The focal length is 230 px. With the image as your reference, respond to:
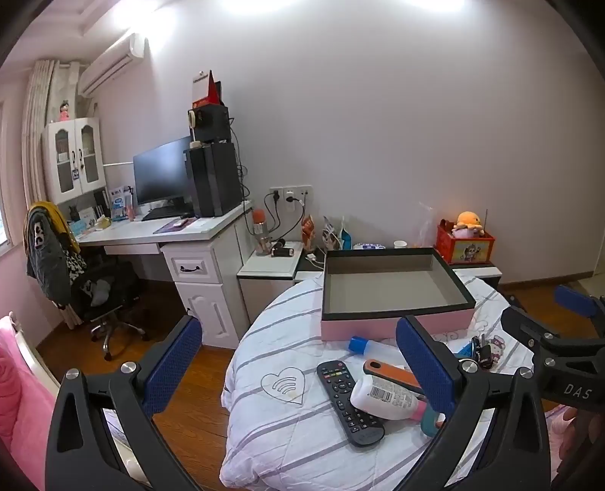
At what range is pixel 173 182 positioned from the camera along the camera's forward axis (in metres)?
1.248

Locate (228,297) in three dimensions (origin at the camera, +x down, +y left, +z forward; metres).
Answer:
(0.252, 0.357, 1.077)

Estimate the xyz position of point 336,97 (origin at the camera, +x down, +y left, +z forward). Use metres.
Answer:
(-0.800, -0.188, 1.074)

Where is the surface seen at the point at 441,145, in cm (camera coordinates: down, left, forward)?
(-56.3, -78.2, 105.6)

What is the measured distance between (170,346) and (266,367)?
286mm

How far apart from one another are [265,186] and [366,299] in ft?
3.456

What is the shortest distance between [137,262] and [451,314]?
93.76 inches

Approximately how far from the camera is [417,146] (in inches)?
43.04

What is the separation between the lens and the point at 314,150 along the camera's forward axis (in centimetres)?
121.5

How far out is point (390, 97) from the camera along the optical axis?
101.6cm

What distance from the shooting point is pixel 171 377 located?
7.1cm

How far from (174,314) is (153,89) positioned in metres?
1.694

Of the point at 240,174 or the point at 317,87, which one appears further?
the point at 240,174

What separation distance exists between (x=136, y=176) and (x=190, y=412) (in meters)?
1.494

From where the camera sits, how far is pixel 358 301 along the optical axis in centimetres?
45.5

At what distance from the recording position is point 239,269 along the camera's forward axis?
1216 millimetres

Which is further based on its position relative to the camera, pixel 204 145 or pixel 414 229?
pixel 414 229

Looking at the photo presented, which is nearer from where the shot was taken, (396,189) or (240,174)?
(396,189)

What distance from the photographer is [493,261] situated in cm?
122.3

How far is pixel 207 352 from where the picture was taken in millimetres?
1179

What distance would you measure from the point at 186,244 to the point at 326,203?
78.3cm
